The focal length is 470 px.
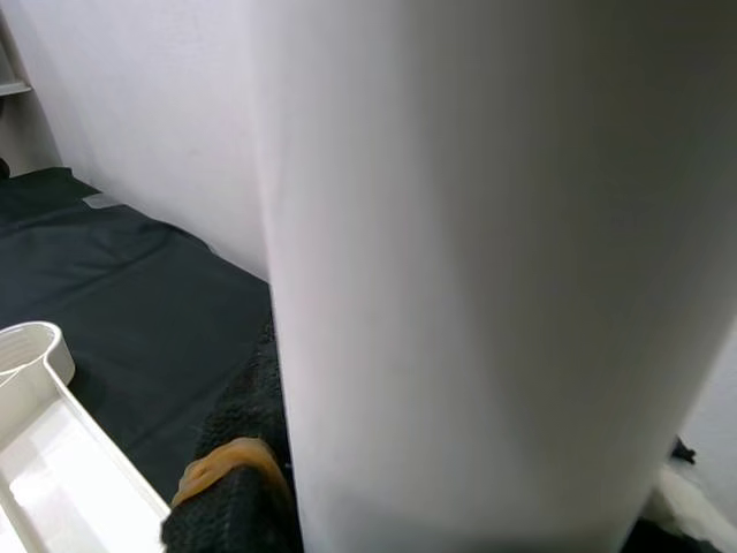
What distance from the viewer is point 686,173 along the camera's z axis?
1.62 inches

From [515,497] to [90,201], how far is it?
0.936 meters

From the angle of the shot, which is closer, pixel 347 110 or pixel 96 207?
pixel 347 110

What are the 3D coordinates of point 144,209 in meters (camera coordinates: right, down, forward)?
(-0.386, -0.103, 0.804)

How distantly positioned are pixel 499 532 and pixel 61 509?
1.125ft

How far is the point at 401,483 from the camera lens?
0.198ft

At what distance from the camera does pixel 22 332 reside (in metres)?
0.410

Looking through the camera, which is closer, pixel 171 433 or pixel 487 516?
pixel 487 516

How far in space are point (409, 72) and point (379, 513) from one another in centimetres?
5.6

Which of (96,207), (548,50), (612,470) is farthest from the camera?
(96,207)

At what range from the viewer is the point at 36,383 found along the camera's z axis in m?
0.370

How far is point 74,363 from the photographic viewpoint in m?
0.428

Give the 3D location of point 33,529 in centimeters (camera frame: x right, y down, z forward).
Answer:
(-20.6, 16.2, 28.8)

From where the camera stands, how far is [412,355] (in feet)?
0.169

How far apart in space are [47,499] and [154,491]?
70 millimetres

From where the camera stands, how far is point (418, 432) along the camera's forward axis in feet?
0.184

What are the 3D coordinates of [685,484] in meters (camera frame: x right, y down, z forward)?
(0.043, 0.030, 0.063)

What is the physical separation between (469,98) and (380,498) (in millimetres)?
51

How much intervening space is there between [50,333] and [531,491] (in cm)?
46.9

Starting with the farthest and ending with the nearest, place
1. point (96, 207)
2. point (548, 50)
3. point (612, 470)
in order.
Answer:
point (96, 207)
point (612, 470)
point (548, 50)

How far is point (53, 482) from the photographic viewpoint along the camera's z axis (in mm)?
318

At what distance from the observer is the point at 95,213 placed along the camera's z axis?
31.03 inches
